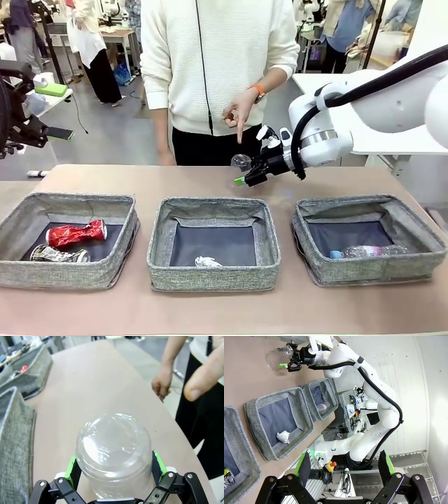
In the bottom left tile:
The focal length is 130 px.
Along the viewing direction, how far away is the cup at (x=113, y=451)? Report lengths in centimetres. about 9.3 centimetres
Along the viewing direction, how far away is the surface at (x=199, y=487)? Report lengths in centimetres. about 6.8 centimetres
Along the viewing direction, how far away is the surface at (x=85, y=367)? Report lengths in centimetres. about 39.1 centimetres
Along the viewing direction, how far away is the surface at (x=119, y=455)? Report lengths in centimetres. about 9.1 centimetres
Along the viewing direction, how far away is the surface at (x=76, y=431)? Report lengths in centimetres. about 23.3 centimetres
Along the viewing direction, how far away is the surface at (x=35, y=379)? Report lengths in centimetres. about 31.4 centimetres
